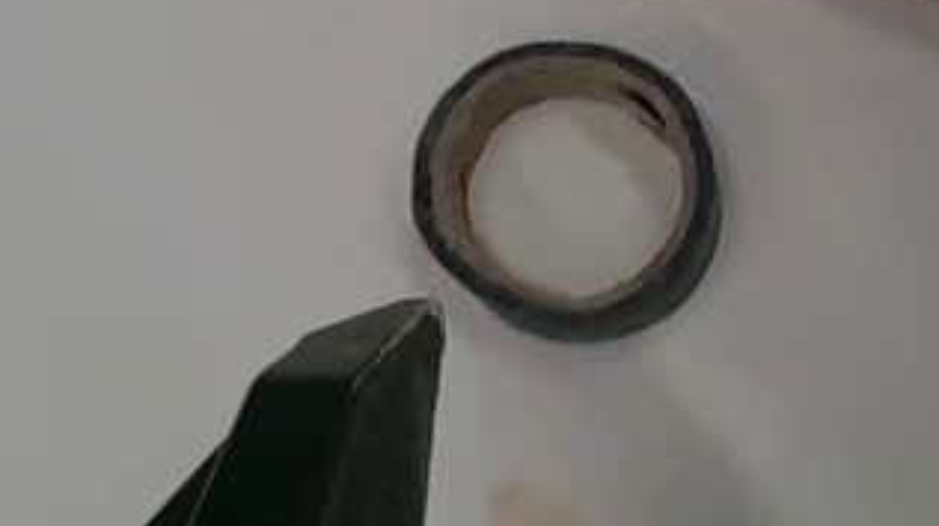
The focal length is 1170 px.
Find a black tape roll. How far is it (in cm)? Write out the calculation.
Position in the image: (536, 72)
Edge pixels: (414, 191), (720, 191)
Size in pixels = 720 − 414 = 306 px
True size ≈ 4.3 cm
Depth = focal length × true size / size in pixels = 1170 × 4.3 / 306 = 16.4 cm
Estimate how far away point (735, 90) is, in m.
0.169
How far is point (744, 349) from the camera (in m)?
0.159
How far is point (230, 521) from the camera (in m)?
0.066
